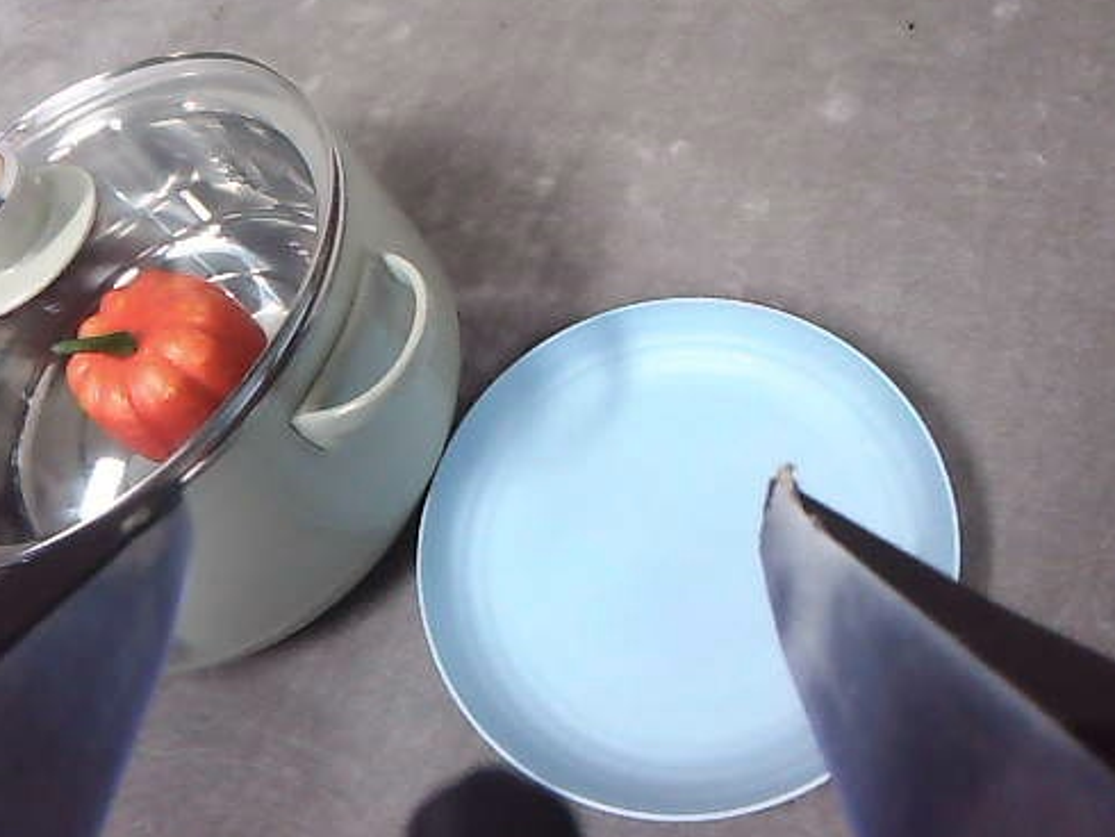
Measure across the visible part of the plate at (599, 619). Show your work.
True size ≈ 19.8 cm
Edges: (530, 776), (819, 329)
Apparent size = √((819 − 530)² + (776 − 329)²) = 532 px
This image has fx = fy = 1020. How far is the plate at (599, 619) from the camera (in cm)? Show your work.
Distance from the camera = focal length × true size ÷ apparent size = 1020 × 19.8 ÷ 532 = 38.0 cm
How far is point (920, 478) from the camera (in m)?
0.366
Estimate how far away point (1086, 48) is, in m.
0.451
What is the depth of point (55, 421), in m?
0.484
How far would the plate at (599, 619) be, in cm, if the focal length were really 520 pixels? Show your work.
Distance from the camera = focal length × true size ÷ apparent size = 520 × 19.8 ÷ 532 = 19.4 cm
